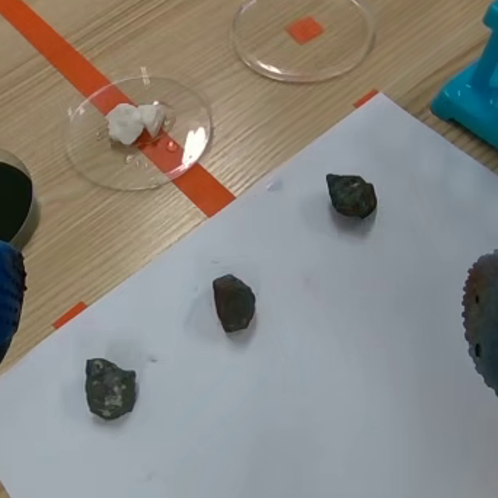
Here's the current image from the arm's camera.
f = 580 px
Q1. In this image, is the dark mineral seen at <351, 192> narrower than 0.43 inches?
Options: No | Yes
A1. No

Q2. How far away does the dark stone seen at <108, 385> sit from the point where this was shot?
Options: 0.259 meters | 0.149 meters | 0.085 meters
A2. 0.259 meters

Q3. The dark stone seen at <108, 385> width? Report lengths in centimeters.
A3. 2.3 centimeters.

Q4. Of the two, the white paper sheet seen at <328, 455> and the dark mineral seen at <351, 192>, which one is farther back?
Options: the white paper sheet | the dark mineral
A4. the dark mineral

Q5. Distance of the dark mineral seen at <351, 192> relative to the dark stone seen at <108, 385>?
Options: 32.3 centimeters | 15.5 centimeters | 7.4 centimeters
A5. 15.5 centimeters

